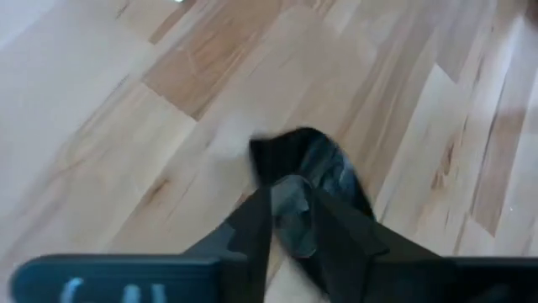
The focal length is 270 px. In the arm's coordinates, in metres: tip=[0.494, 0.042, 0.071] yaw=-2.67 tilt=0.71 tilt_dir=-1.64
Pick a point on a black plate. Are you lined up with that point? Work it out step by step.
Black plate: pixel (307, 180)
Where the gripper would land, going straight down: (255, 207)
Offset right in the image ≈ 0.020 m
Offset up in the image ≈ 0.013 m
Image right, in the arm's axes = (cos(yaw), sin(yaw)) = (cos(-2.67), sin(-2.67)) = (-0.891, -0.454)
Image up, in the arm's axes = (-sin(yaw), cos(yaw)) = (0.454, -0.891)
Move = offset right × image right + offset up × image up = 0.020 × (-0.891, -0.454) + 0.013 × (0.454, -0.891) = (-0.012, -0.021) m
New position = tip + move = (0.494, 0.042) + (-0.012, -0.021) = (0.482, 0.021) m
Length of the move = √((-0.012)² + (-0.021)²) = 0.024 m
Lined up (within 0.02 m)? 0.024 ≥ 0.02, so no
